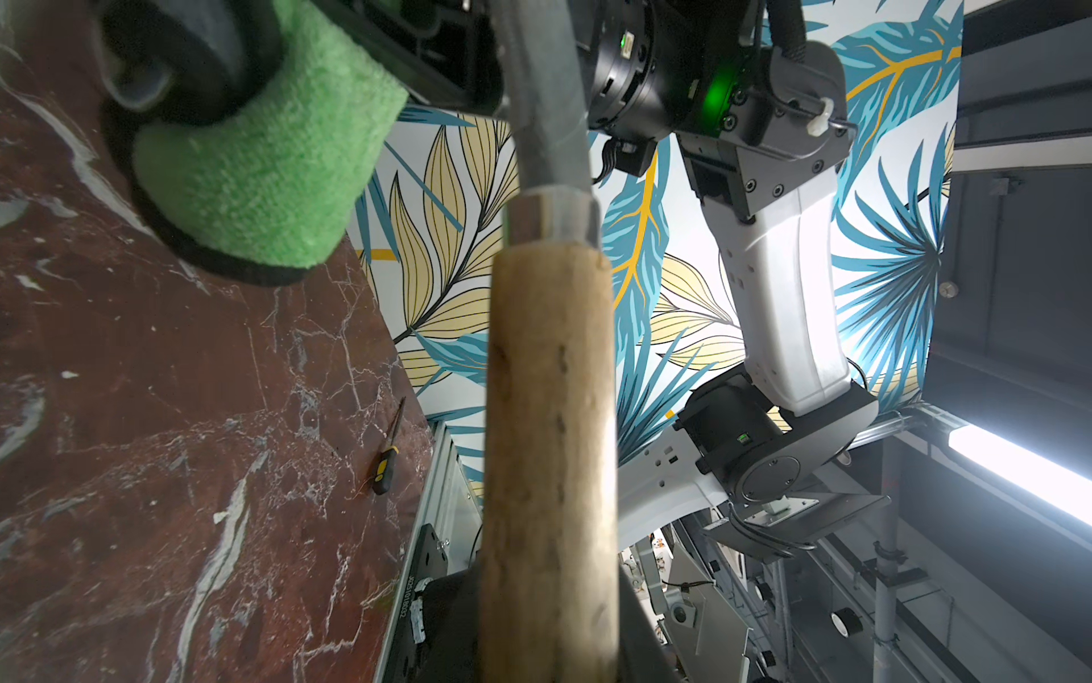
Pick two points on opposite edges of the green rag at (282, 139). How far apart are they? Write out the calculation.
True span ≈ 6.1 cm
Opposite edges: (192, 239), (364, 50)
Span in the image = sqrt((364 - 192)^2 + (239 - 50)^2) = 256 px
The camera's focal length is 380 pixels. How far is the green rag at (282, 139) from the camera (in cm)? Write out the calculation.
Depth = focal length * true span / span in the image = 380 * 6.1 / 256 = 9.1 cm
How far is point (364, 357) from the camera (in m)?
0.467
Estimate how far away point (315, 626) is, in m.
0.276
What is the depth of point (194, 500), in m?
0.216
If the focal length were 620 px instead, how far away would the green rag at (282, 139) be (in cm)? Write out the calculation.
Depth = focal length * true span / span in the image = 620 * 6.1 / 256 = 14.8 cm
